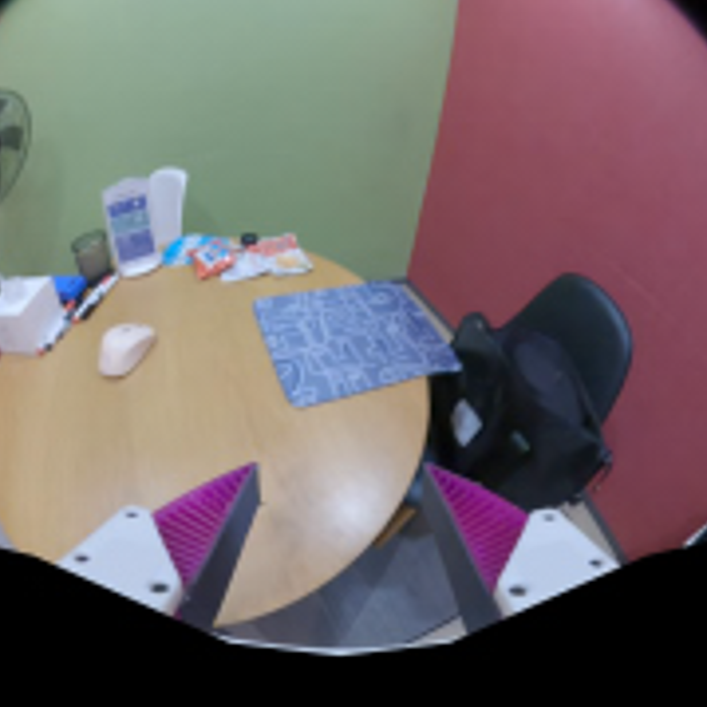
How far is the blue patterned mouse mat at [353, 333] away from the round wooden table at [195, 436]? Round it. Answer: My estimate is 0.29 metres.
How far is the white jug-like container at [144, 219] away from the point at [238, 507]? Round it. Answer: My estimate is 0.67 metres.
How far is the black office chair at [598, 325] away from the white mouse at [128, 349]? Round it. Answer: My estimate is 0.94 metres.
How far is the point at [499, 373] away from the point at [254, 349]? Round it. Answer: My estimate is 0.42 metres.
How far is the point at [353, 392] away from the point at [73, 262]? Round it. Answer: My estimate is 1.51 metres.
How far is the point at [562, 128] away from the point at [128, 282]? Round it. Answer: My estimate is 1.45 metres.
